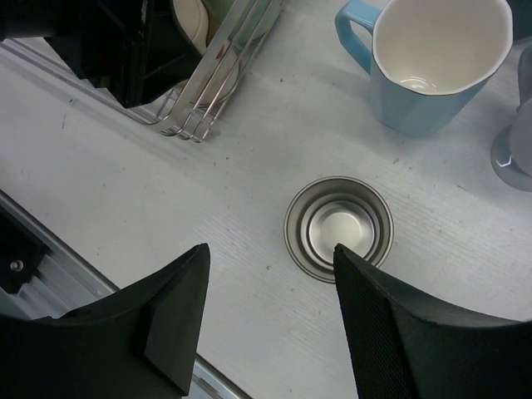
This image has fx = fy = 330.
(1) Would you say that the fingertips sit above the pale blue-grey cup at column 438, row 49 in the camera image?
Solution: No.
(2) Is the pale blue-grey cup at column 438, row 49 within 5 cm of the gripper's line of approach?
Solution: No.
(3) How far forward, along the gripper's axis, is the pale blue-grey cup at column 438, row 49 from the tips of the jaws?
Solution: The pale blue-grey cup at column 438, row 49: 158 mm.
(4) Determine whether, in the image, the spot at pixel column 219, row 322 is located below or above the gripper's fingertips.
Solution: The spot at pixel column 219, row 322 appears below the gripper's fingertips in the image.
